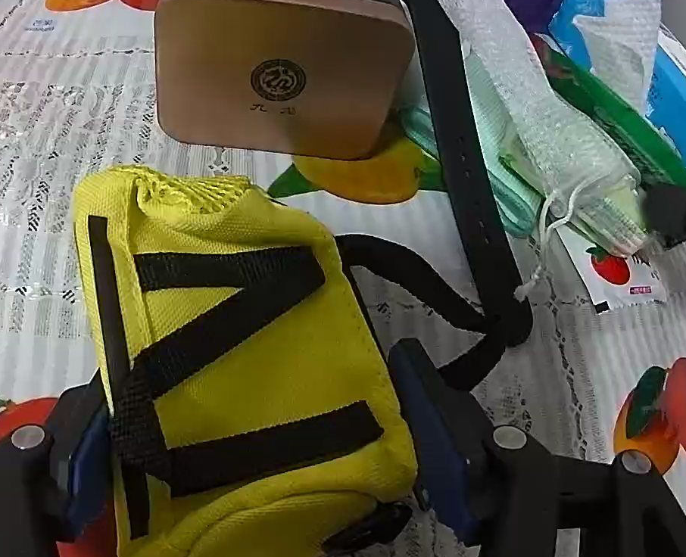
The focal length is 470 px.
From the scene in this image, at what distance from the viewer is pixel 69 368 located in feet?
0.36

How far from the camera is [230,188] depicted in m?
0.11

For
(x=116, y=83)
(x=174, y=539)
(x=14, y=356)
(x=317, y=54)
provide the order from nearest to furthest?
(x=174, y=539), (x=14, y=356), (x=317, y=54), (x=116, y=83)

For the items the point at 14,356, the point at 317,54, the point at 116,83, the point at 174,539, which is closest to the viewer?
the point at 174,539

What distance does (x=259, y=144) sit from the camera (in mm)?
162

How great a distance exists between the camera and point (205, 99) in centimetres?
14.0

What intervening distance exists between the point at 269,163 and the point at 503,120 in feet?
0.29

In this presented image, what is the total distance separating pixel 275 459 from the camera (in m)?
0.09

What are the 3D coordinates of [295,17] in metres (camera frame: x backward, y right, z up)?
(-0.118, -0.012, 0.075)

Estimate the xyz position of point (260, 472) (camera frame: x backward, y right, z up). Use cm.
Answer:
(-8.6, -1.5, -3.9)

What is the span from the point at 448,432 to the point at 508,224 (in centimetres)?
11.1

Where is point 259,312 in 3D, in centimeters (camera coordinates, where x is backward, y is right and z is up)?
(-10.7, -1.9, -0.8)

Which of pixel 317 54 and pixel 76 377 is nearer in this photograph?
pixel 76 377

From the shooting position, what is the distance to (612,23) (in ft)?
0.53

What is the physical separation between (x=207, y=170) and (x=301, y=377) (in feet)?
0.28

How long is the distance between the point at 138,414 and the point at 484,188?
135 millimetres

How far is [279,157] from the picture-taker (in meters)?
0.16

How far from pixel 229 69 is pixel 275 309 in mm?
78

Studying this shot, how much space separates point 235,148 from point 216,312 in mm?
82

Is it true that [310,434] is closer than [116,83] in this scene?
Yes

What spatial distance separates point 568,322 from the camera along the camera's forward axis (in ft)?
0.54

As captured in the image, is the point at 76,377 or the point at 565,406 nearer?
the point at 76,377

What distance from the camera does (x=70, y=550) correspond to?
8.8 centimetres
